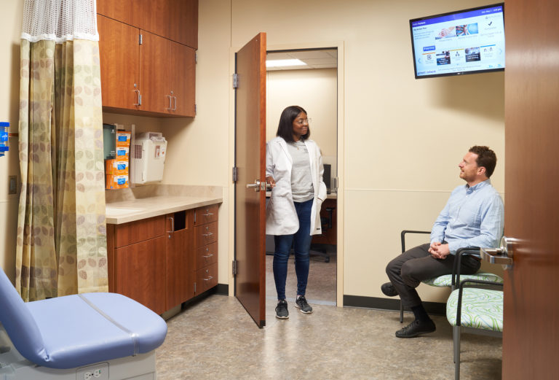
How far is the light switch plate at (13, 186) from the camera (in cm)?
286.5
